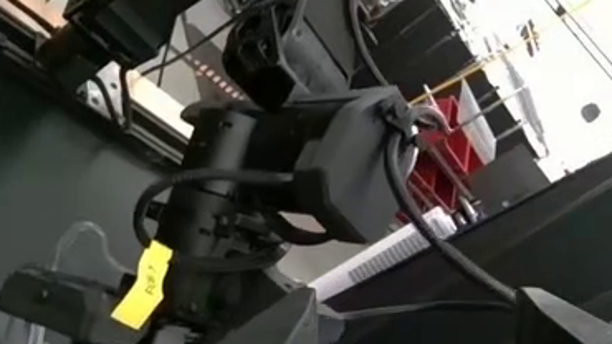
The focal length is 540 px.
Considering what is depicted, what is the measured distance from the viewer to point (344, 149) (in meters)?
0.25

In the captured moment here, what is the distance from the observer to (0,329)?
0.42 meters

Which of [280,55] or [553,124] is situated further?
[553,124]

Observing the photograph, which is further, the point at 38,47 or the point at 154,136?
the point at 154,136

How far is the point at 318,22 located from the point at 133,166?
1.364 ft

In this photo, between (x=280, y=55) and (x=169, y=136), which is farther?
(x=169, y=136)

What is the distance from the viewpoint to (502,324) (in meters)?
1.53

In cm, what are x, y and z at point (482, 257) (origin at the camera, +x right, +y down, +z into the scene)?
(50.5, 24.3, 147.0)

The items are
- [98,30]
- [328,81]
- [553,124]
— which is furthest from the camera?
[553,124]

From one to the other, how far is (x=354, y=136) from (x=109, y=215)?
0.43 metres

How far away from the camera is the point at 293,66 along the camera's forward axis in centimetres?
32.1

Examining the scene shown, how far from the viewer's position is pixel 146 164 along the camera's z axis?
2.360 ft

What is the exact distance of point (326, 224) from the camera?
25.4cm

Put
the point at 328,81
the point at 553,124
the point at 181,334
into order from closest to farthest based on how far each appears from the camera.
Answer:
1. the point at 181,334
2. the point at 328,81
3. the point at 553,124

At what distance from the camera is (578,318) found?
3.14 inches

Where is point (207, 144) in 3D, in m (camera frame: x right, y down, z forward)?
(-0.053, -0.014, 0.301)

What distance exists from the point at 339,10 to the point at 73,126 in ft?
1.28

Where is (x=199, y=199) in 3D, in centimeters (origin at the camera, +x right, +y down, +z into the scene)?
(-5.5, 1.5, 28.6)

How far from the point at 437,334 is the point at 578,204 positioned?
0.55 meters

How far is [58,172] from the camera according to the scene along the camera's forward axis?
22.66 inches

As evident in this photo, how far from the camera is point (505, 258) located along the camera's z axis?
143.1cm

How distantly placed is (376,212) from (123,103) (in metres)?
0.50

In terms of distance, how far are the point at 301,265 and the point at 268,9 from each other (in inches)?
106.82
